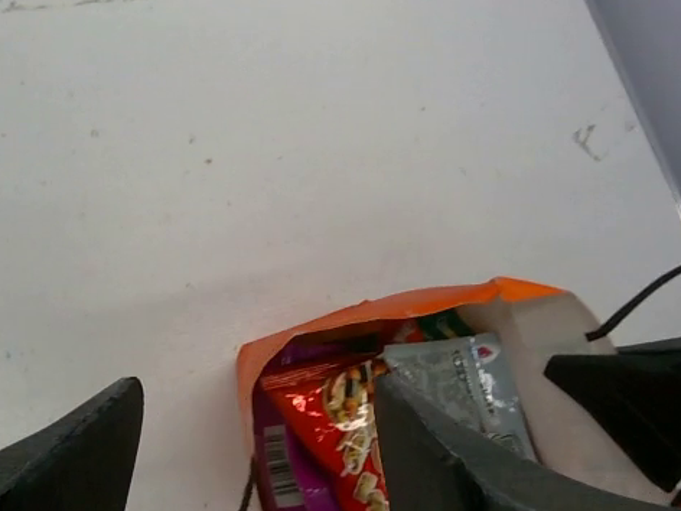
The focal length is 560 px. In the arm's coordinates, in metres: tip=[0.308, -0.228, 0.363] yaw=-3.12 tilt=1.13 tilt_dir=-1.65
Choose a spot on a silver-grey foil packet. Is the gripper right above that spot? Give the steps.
Silver-grey foil packet: pixel (462, 374)
Going straight down, the gripper lands at: (190, 427)
Offset right in the picture: about 0.153 m
Offset up in the picture: about 0.026 m
Picture right, in the arm's axes = (cos(yaw), sin(yaw)) = (cos(-3.12), sin(-3.12)) = (-1.000, -0.022)
Picture up, in the arm's axes = (-sin(yaw), cos(yaw)) = (0.022, -1.000)
Move = offset right * picture right + offset up * picture up = 0.153 * (-1.000, -0.022) + 0.026 * (0.022, -1.000) = (-0.152, -0.029) m
New position = tip + move = (0.308, -0.228) + (-0.152, -0.029) = (0.156, -0.257) m
Distance to move = sqrt((-0.152)^2 + (-0.029)^2) = 0.155 m
Lined up (within 0.02 m)? 0.155 >= 0.02, so no
